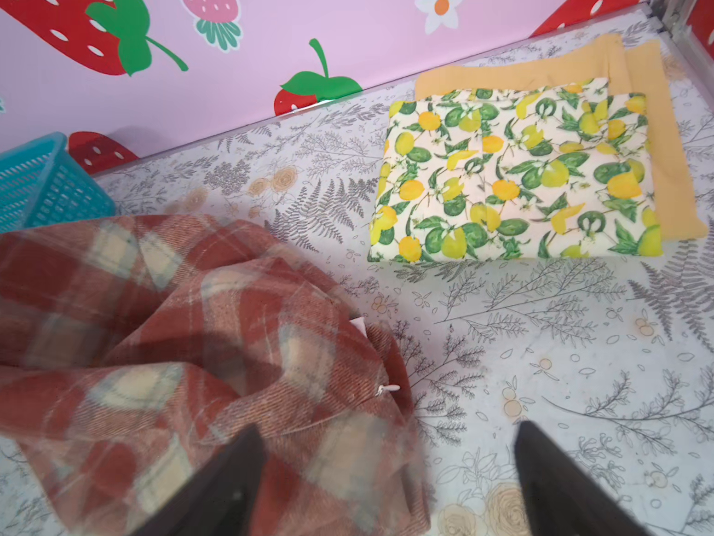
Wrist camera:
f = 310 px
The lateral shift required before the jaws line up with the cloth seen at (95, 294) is 23.8 cm left.
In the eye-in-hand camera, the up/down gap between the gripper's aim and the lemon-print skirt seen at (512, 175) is 3.0 cm up.
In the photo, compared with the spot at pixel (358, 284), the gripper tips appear lower.
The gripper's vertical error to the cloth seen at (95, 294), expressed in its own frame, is 4.7 cm down.
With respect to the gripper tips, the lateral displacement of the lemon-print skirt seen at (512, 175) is 11.3 cm right.
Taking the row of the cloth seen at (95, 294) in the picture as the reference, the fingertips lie below it.
